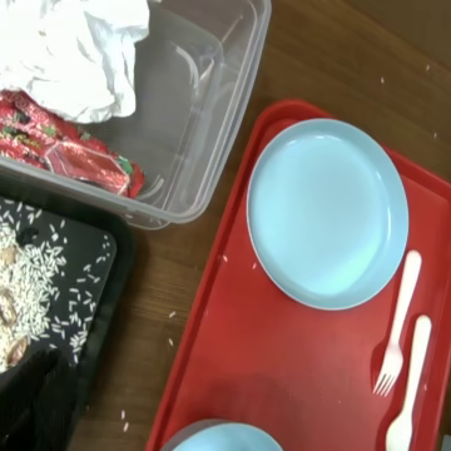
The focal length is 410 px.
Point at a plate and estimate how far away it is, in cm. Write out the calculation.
Position in the image: (326, 193)
Edge pixels: (327, 119), (327, 308)
Apparent size = 308 - 119 = 189 px
Actual size ≈ 18.4 cm
Distance = focal length · actual size / apparent size = 410 · 18.4 / 189 = 39.9 cm
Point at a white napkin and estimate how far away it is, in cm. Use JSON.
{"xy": [50, 48], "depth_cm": 28.1}
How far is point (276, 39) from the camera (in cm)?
40.8
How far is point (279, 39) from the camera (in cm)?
41.0
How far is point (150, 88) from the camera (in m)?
0.35
